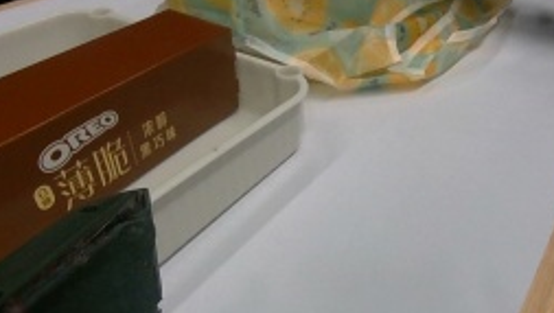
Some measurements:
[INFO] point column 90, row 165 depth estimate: 23.8 cm
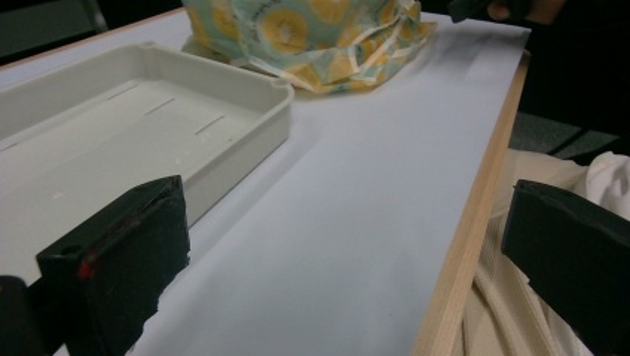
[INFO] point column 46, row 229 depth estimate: 20.1 cm
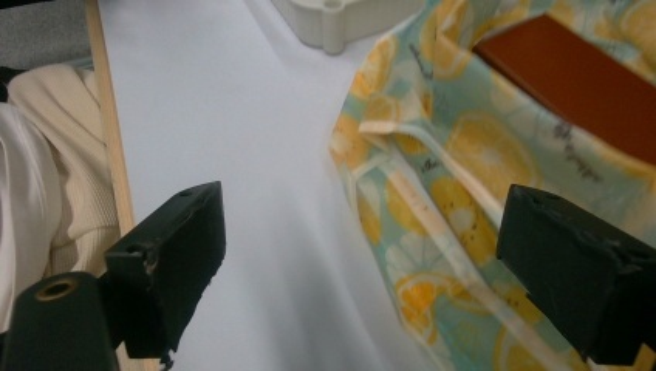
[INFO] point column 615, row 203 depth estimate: 11.9 cm
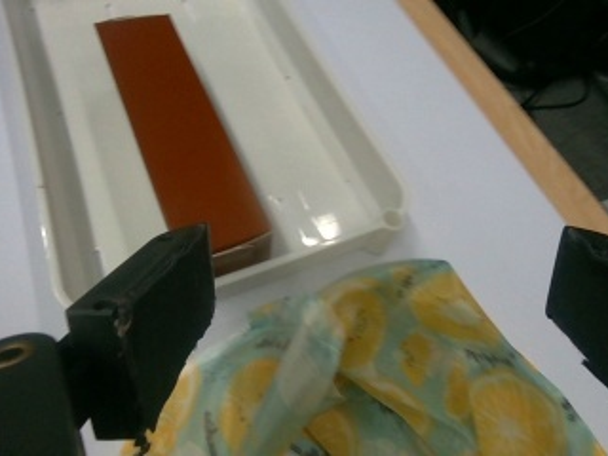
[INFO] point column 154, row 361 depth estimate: 7.2 cm
